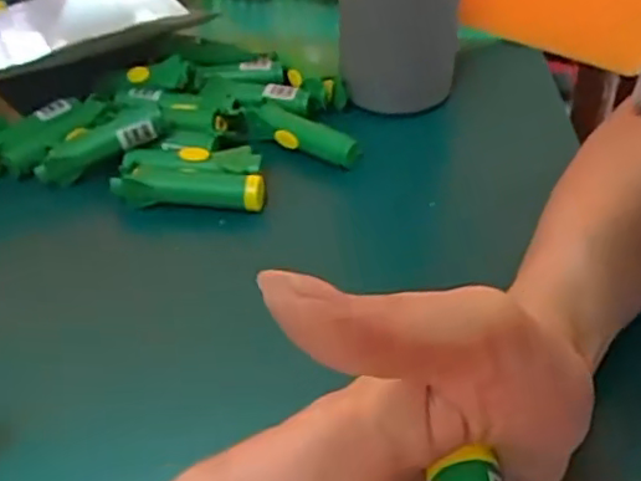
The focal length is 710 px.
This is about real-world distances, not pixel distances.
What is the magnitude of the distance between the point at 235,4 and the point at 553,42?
0.878 feet

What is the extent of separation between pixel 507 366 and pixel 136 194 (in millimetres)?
269

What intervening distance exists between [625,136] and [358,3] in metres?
0.205

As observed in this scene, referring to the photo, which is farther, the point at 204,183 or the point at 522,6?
the point at 522,6

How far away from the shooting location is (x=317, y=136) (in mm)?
417

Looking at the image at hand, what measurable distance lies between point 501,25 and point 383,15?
0.083 metres

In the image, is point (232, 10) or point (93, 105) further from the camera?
point (232, 10)

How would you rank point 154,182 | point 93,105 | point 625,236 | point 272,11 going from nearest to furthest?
1. point 625,236
2. point 154,182
3. point 93,105
4. point 272,11

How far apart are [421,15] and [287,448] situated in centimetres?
39.3

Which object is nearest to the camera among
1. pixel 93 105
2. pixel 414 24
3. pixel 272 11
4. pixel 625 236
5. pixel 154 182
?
pixel 625 236

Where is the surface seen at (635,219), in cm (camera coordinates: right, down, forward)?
(12.4, -0.8, 28.1)

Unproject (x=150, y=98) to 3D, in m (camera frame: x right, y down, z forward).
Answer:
(-0.107, -0.089, 0.449)

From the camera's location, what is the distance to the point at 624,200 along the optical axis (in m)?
0.282

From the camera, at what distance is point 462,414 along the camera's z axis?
0.562 ft

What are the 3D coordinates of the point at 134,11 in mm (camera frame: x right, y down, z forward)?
(-144, -177, 549)

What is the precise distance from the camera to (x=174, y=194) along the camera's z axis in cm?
38.6

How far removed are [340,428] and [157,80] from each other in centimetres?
34.6

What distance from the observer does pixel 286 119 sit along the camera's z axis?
16.69 inches

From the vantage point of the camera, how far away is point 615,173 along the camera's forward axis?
0.985 feet

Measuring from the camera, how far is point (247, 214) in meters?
0.389

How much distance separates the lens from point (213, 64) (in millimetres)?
472

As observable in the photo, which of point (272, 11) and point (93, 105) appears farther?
point (272, 11)

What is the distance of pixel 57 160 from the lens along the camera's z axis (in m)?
0.402
